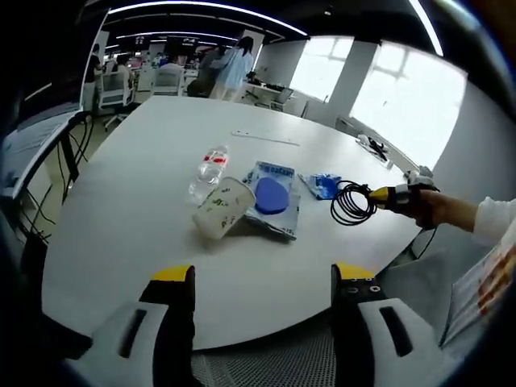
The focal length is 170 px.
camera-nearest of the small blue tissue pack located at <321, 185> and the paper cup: The paper cup
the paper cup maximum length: 93 mm
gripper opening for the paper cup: 54 mm
